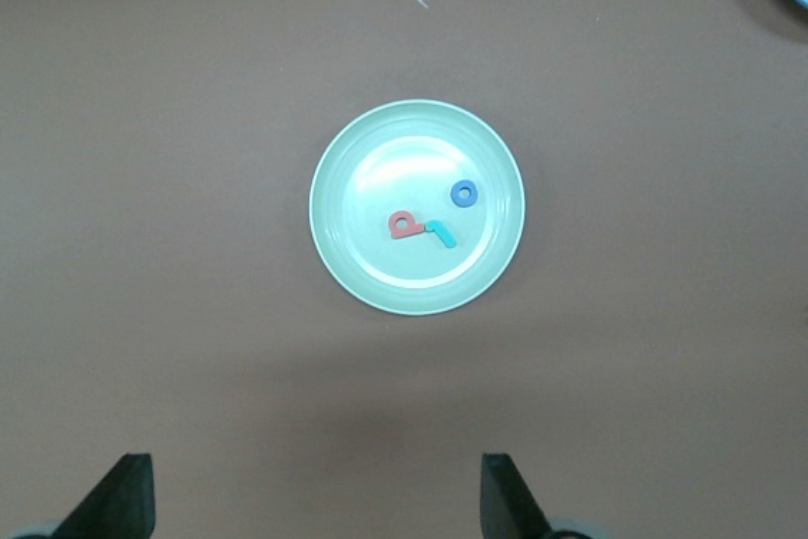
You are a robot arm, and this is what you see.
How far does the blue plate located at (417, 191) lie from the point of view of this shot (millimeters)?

The range from the camera to the blue plate located at (417, 191) is 530 millimeters.

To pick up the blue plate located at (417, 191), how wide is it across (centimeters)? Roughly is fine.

Measured across, the blue plate located at (417, 191) comes to 20 centimeters.

